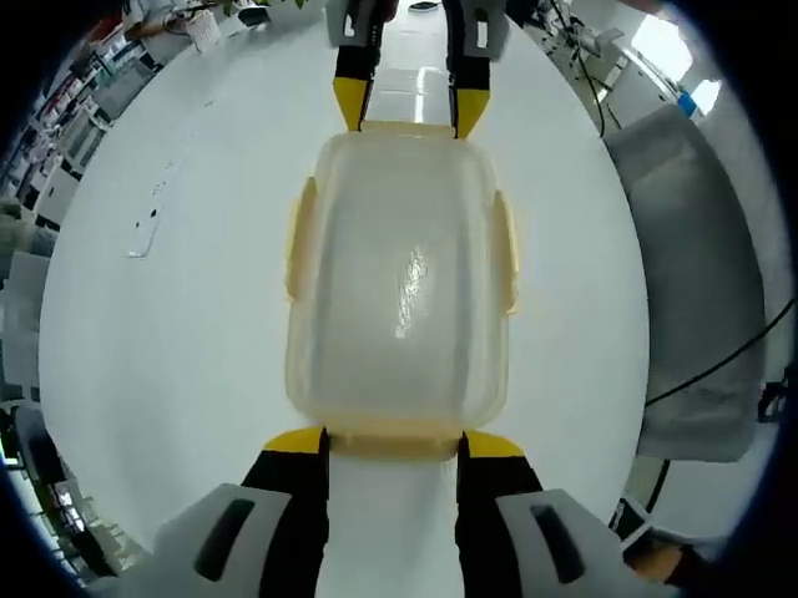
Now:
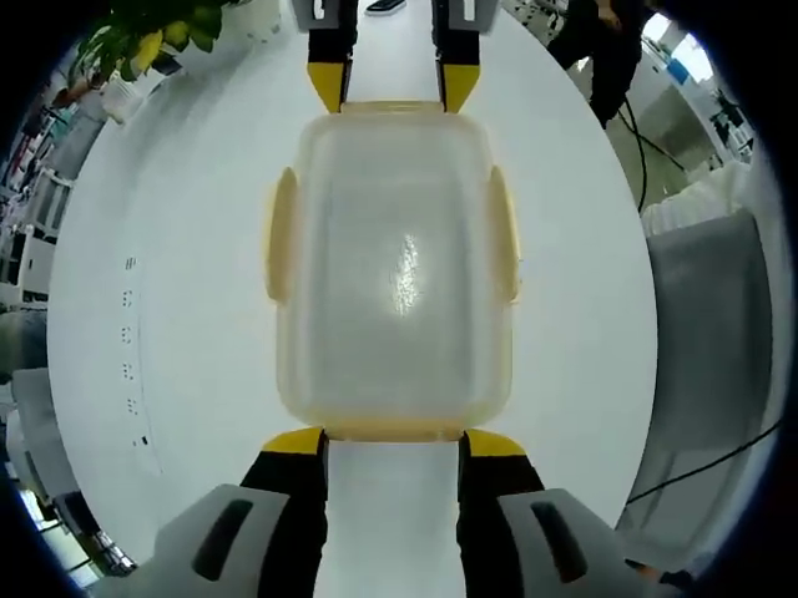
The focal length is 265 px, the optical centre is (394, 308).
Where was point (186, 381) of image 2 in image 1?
[234, 148]
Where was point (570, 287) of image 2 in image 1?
[530, 127]
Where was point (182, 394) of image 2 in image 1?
[225, 157]
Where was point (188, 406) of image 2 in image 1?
[225, 164]
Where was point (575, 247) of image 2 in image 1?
[533, 114]
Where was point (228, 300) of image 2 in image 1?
[297, 103]
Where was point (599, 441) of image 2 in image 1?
[588, 238]
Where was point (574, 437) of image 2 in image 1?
[559, 217]
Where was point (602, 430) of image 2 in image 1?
[588, 229]
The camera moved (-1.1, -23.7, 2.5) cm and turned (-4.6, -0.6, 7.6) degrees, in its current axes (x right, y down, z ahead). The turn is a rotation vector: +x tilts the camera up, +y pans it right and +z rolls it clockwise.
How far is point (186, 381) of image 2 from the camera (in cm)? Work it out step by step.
In image 1: (234, 148)
Lens distortion: too large to triangulate
Estimated depth ≈ 17.6 cm
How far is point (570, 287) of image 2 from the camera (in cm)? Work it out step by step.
In image 1: (530, 127)
Lens distortion: too large to triangulate
Estimated depth ≈ 18.3 cm
